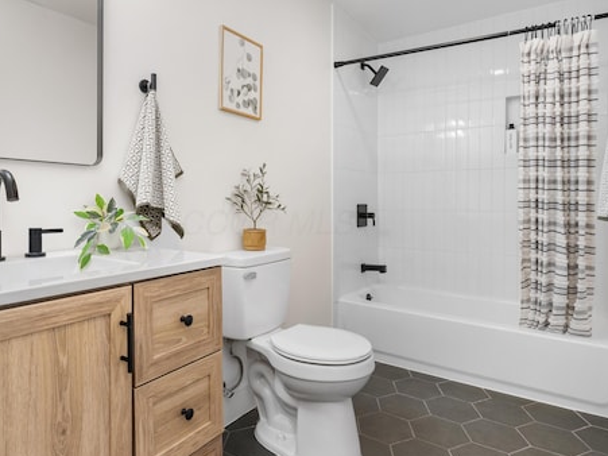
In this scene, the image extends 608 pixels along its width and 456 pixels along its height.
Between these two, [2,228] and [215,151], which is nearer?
[2,228]

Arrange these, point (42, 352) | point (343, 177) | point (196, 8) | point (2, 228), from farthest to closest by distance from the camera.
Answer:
point (343, 177)
point (196, 8)
point (2, 228)
point (42, 352)

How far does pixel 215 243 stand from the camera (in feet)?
6.40

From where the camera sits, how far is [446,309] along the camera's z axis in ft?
10.9

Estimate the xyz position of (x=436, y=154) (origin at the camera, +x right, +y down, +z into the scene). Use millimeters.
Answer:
(1026, -580, 3392)

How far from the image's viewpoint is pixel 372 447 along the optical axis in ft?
6.27

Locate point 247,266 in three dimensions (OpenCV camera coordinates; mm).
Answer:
(-245, 163, 1768)

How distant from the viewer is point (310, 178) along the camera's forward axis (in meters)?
2.68

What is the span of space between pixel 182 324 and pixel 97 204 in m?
0.47

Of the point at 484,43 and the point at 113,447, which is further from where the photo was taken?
the point at 484,43

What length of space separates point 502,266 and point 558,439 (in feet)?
4.42

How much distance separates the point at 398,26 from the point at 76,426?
132 inches

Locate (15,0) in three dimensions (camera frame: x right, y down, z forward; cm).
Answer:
(-88, -69, 119)

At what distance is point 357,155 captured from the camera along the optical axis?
328cm

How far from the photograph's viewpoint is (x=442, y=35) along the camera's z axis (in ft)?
11.0

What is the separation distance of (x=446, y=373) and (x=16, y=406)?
247cm

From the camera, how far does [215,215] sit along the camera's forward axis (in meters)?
1.95

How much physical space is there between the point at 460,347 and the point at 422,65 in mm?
2160

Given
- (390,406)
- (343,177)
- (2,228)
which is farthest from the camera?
(343,177)

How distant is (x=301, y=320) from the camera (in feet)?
8.47

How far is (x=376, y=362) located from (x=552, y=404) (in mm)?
991

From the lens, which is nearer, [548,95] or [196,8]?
[196,8]

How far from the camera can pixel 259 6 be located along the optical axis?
2.20 metres
